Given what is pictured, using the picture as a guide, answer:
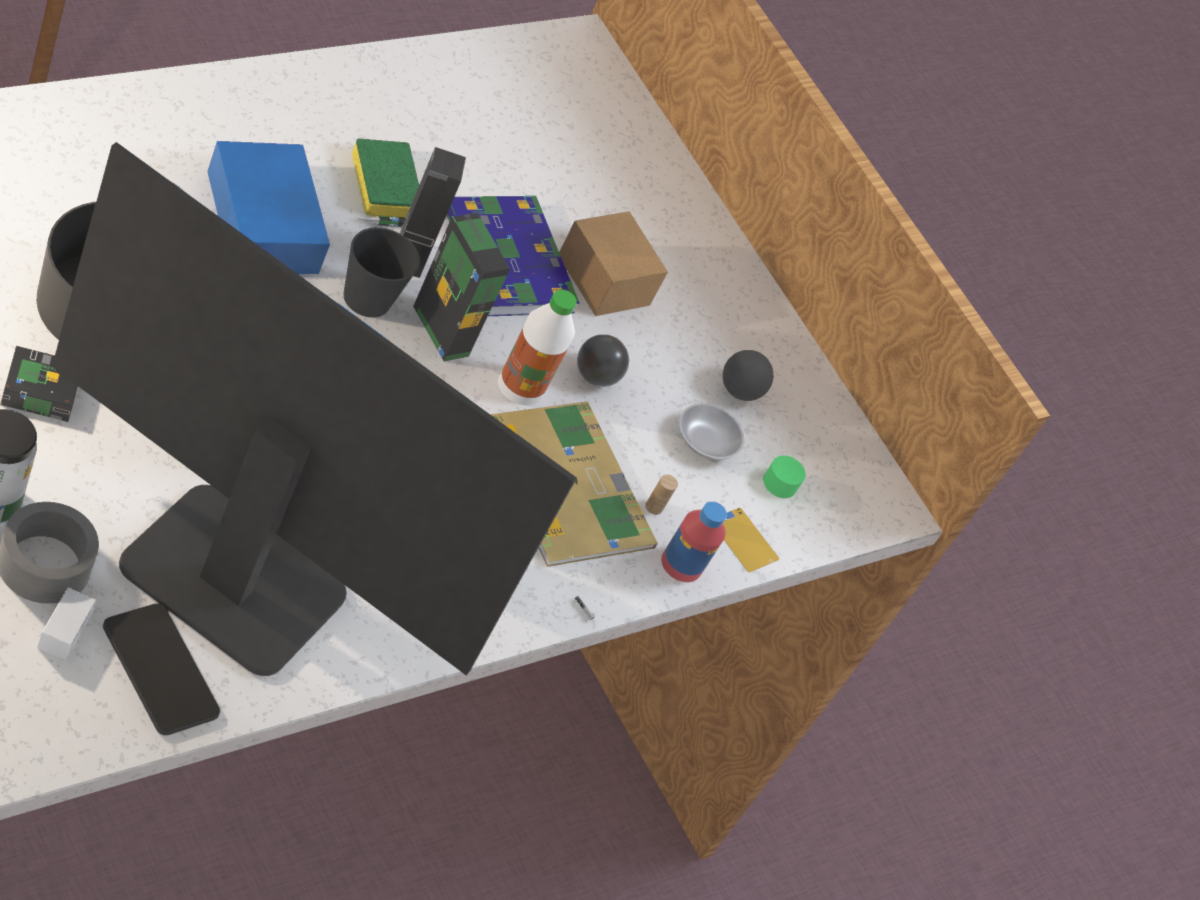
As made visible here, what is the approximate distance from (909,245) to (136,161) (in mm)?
1094

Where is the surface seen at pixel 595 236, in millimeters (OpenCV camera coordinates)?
(-6, -278, 3150)

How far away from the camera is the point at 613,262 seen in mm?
3132

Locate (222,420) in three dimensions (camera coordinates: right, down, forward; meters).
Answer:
(-0.398, -0.031, 2.553)

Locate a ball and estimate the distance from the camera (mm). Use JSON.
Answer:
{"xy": [603, 360], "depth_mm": 3036}

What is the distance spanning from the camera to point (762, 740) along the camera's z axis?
3.567 m

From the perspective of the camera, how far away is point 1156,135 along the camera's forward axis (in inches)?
211.06

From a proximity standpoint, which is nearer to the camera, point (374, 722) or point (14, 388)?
point (14, 388)

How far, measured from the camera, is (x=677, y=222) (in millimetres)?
3326

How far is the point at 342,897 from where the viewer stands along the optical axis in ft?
11.540

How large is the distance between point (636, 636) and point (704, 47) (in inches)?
37.94

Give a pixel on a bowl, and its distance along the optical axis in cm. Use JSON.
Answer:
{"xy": [711, 431], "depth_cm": 310.0}

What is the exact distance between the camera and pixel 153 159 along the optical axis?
3064mm

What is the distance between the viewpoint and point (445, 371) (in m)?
3.013

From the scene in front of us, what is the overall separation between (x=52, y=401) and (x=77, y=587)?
24.6 centimetres

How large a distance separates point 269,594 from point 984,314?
95.02 inches

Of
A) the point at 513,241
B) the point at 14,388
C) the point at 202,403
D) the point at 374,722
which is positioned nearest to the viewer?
the point at 202,403

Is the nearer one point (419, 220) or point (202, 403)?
point (202, 403)

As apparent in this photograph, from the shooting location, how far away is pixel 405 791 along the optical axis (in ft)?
12.020
